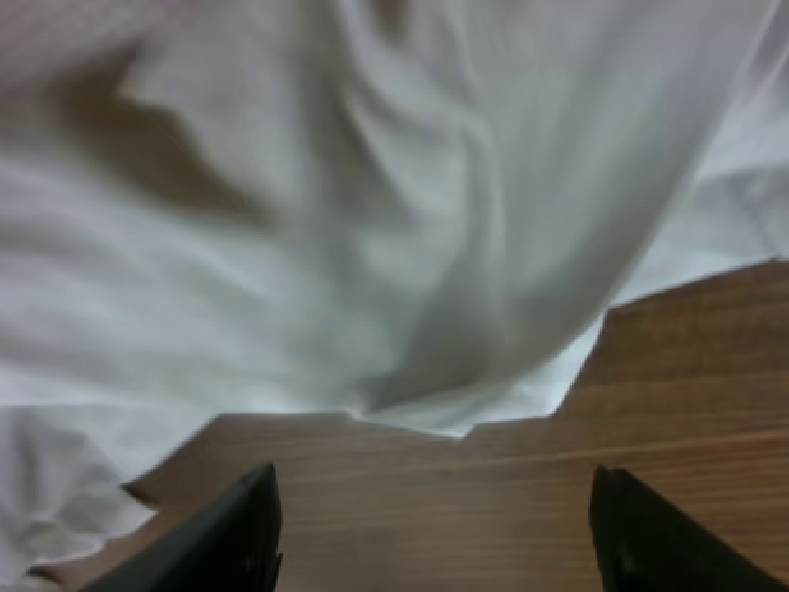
What forward distance along the gripper's axis separates the fingertips from the white fabric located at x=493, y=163?
a: 39 millimetres
b: 151 millimetres
c: 77 millimetres
d: 20 millimetres
Answer: a
Sideways move to line up with the white fabric, please.
Answer: Right by 10 millimetres.
